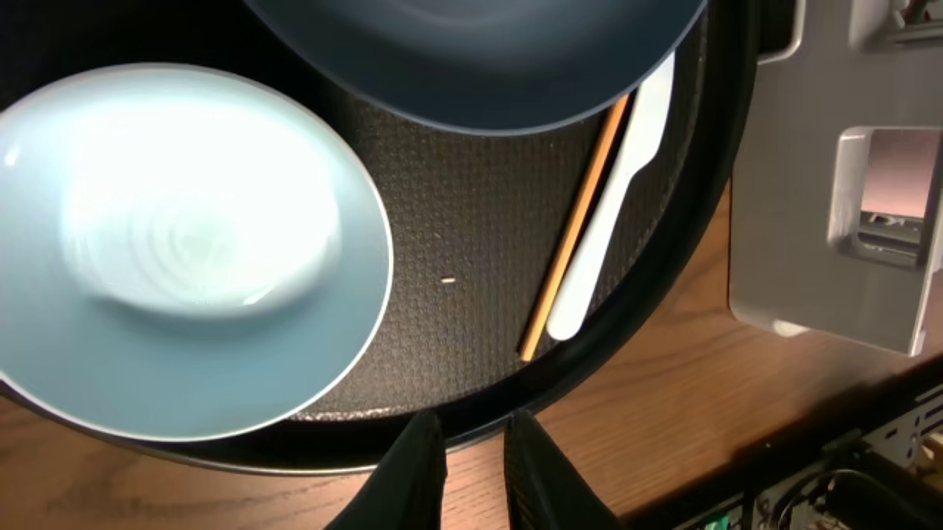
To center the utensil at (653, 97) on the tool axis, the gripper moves 8.9 centimeters to the right and 4.3 centimeters up.
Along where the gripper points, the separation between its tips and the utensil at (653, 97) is 17.9 centimeters.
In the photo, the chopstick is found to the right of the gripper.
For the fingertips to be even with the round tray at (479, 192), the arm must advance 14.5 centimeters.
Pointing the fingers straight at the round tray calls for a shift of 0.3 centimeters to the right and 0.5 centimeters up.
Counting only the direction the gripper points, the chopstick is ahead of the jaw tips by 16.1 centimeters.
